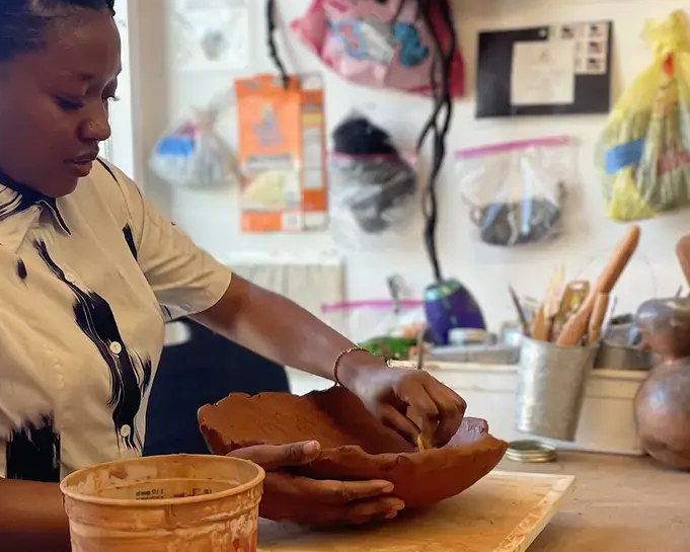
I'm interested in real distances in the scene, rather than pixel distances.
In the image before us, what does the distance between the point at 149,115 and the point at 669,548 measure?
195 cm

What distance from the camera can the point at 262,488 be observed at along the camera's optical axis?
1.11m

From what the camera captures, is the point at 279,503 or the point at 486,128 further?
the point at 486,128

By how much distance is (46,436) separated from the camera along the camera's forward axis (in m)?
1.38

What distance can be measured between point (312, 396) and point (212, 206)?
1.43m

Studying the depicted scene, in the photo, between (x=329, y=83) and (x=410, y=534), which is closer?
(x=410, y=534)

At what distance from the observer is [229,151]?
290cm

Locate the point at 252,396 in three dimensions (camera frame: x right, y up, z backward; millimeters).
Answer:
(-120, -156, -1472)

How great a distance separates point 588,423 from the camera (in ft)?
6.54

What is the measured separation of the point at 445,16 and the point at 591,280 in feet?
2.22

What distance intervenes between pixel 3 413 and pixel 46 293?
157 millimetres

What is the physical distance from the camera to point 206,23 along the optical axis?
291cm

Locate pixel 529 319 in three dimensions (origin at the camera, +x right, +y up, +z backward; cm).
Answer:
(36, -8, -223)

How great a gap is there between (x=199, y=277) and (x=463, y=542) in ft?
2.36

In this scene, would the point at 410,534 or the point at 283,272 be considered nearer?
the point at 410,534

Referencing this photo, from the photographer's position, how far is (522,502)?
1.39 metres

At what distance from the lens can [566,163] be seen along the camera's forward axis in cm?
252

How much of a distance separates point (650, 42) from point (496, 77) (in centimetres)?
35

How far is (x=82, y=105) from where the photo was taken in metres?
1.38

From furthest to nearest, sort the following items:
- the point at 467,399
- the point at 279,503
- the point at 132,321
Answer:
the point at 467,399 > the point at 132,321 > the point at 279,503

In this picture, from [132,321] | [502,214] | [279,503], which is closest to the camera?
[279,503]

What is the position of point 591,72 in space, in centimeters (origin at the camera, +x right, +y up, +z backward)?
(54, 44, -248)

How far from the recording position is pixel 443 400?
1.43 meters
